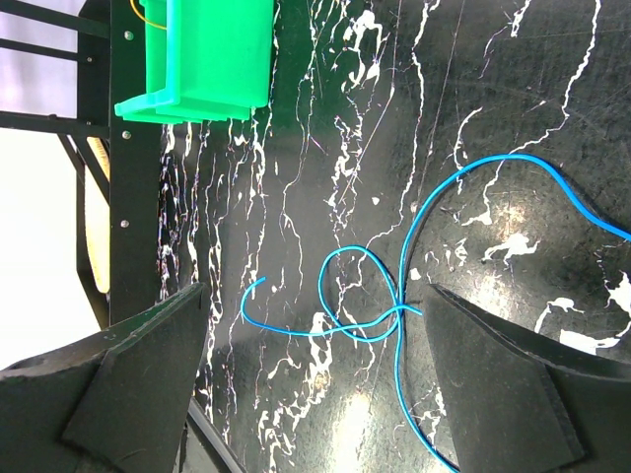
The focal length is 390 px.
Along the approach direction, how far must the gripper still advance to reach the green bin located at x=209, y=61?
(a) 43.9 cm
(b) 17.3 cm
(c) 69.8 cm
(d) 27.6 cm
Answer:
(b)
hmm, the green bin... left of my hand or right?
(a) left
(b) right
Answer:
(a)
